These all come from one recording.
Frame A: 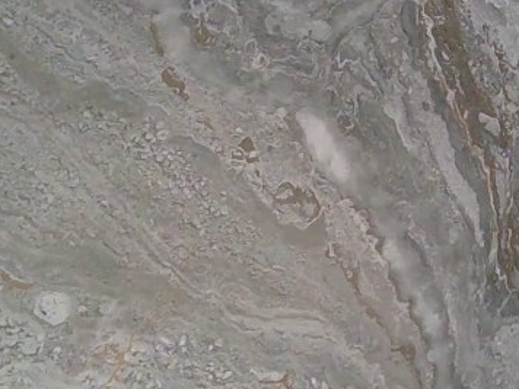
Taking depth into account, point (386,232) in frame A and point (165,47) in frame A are 116 millimetres apart.
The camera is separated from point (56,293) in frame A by 176 millimetres.
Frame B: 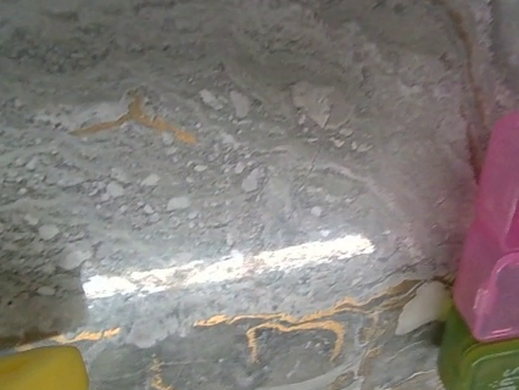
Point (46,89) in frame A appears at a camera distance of 176 millimetres.
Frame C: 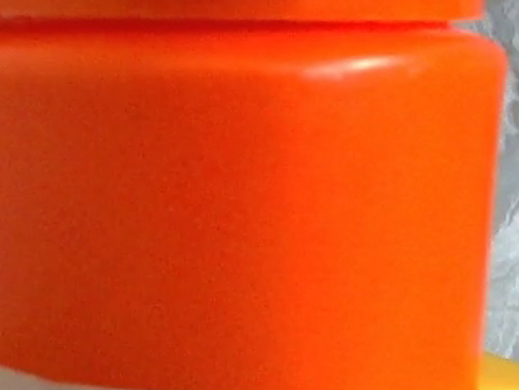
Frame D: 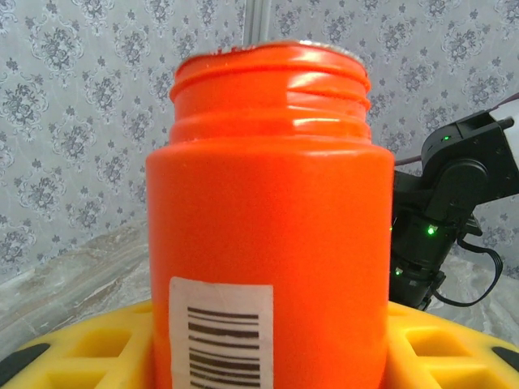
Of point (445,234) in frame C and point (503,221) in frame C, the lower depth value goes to point (445,234) in frame C.
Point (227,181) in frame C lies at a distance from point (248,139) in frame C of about 3 millimetres.
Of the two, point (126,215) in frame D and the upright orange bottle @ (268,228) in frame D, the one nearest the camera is the upright orange bottle @ (268,228) in frame D.
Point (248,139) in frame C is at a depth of 44 millimetres.
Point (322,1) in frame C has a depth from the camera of 46 millimetres.
